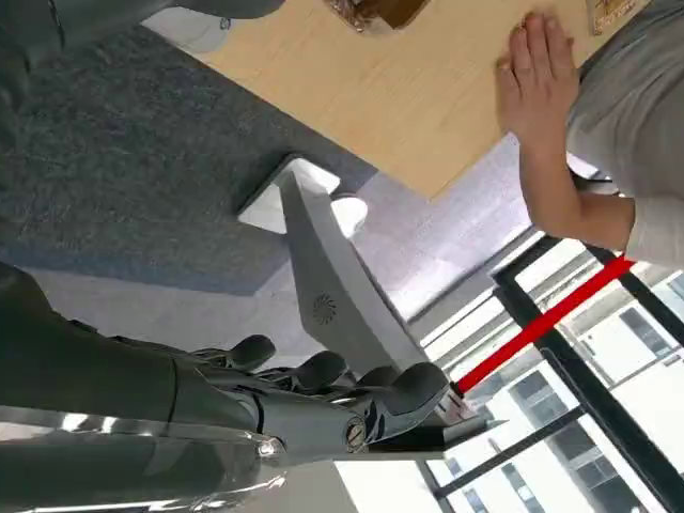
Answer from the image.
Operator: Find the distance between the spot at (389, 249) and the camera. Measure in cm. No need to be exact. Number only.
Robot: 257
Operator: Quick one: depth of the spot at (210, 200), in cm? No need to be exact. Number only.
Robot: 158
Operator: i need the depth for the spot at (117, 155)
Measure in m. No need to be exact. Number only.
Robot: 1.27
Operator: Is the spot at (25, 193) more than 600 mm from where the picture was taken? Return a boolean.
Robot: true
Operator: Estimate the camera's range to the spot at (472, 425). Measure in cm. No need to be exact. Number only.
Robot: 126
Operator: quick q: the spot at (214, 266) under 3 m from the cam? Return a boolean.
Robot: true
